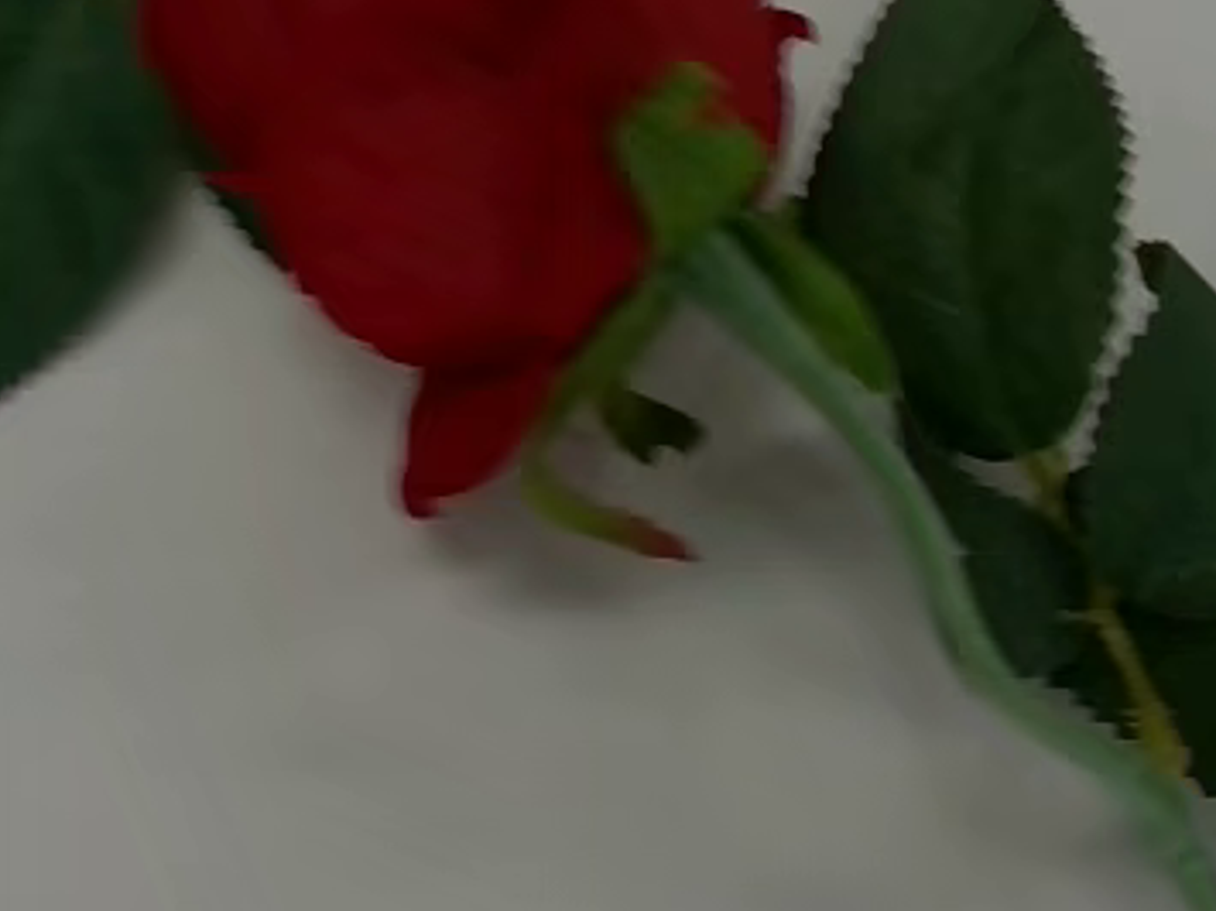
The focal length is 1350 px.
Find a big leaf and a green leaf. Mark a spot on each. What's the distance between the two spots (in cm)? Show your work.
Big leaf: pixel (8, 138), depth ~ 17.9 cm
Green leaf: pixel (977, 176), depth ~ 16.8 cm
Offset in the image plane ~ 12.7 cm
Depth offset = 17.9 - 16.8 = 1.1 cm
Total distance = sqrt(offset in the image plane**2 + depth offset**2) = sqrt(12.7**2 + 1.1**2) = 12.7 cm
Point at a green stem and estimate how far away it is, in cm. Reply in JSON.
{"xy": [717, 275], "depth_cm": 15.5}
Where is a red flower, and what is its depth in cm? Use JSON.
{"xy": [426, 46], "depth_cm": 12.9}
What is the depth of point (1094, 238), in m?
0.165
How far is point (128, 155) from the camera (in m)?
0.185
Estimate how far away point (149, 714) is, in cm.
17.2
